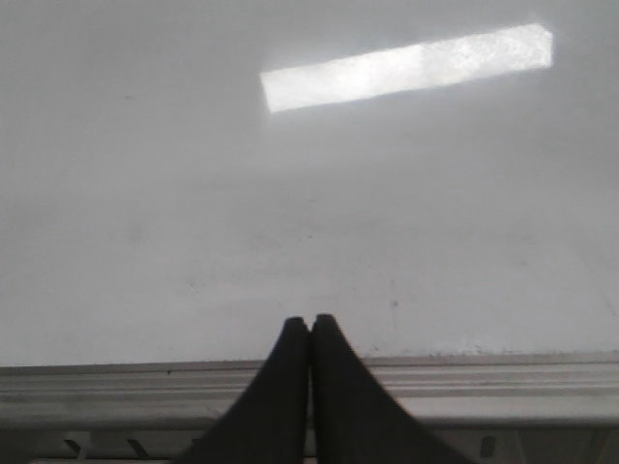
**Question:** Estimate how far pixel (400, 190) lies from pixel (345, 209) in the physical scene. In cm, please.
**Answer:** 2.2 cm

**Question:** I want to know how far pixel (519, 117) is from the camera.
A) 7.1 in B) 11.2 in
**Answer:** A) 7.1 in

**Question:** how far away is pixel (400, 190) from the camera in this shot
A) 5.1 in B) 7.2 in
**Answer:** B) 7.2 in

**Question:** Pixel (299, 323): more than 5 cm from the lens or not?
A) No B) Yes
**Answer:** B) Yes

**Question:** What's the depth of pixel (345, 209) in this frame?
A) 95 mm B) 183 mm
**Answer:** B) 183 mm

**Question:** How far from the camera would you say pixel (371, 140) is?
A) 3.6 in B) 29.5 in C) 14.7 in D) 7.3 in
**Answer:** D) 7.3 in

